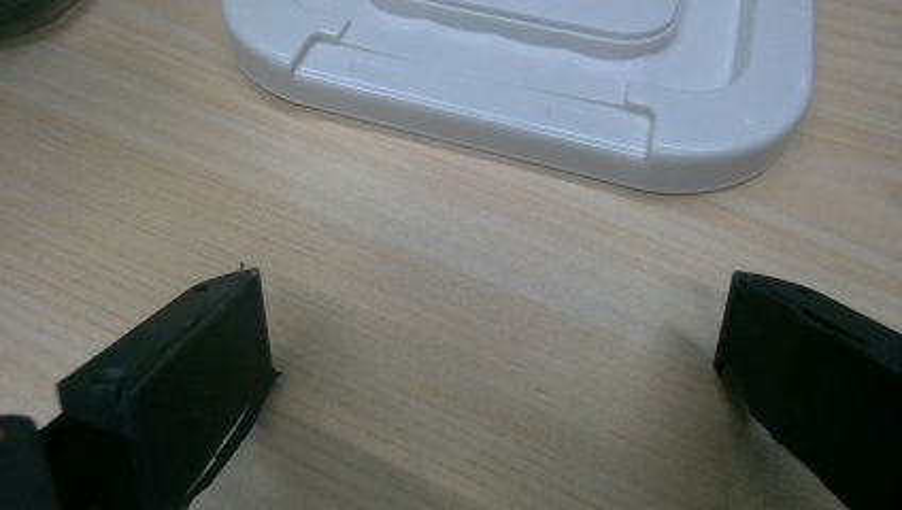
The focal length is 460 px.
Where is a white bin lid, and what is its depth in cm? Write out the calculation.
Position in the image: (532, 73)
Edges: (279, 96), (809, 96)
Apparent size = 809 - 279 = 530 px
Real size ≈ 13.8 cm
Distance = focal length * real size / apparent size = 460 * 13.8 / 530 = 12.0 cm
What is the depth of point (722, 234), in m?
0.11
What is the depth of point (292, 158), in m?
0.12
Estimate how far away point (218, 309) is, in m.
0.07
